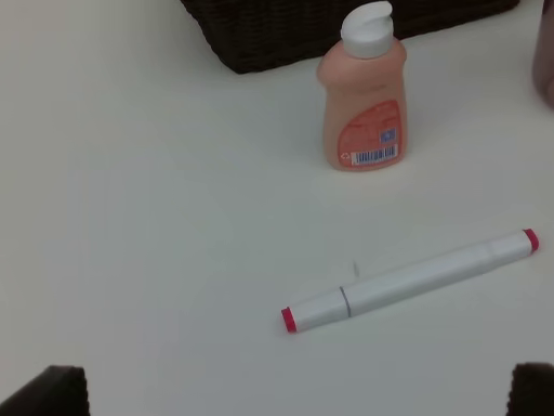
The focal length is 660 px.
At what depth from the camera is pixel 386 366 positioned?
0.364m

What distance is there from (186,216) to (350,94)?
0.135 metres

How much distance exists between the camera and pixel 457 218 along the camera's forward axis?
417 millimetres

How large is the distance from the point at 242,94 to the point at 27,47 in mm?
196

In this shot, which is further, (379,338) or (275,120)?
(275,120)

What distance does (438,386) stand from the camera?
0.355 meters

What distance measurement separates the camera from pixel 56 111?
0.508 m

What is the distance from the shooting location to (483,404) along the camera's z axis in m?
0.347

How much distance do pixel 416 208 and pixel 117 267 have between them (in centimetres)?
19.5

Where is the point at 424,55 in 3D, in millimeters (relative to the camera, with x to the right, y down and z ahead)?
(112, -116, 506)

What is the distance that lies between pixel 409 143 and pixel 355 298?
0.133 meters

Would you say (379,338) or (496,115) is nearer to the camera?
(379,338)

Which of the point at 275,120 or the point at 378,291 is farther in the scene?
the point at 275,120

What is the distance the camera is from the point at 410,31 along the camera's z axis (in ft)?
1.689

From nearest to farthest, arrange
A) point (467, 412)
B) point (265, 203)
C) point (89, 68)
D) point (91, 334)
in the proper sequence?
point (467, 412) → point (91, 334) → point (265, 203) → point (89, 68)

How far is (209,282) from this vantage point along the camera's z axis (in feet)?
1.336

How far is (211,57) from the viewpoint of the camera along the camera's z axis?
527mm

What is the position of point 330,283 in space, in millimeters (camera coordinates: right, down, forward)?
(33, 46, 399)

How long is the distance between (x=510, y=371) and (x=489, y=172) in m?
0.137

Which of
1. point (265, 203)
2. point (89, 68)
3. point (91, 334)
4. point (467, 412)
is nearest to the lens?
point (467, 412)

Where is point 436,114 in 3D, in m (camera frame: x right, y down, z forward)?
(0.113, -0.066, 0.470)

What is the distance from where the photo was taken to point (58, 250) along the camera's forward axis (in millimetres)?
432

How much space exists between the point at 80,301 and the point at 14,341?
1.72 inches
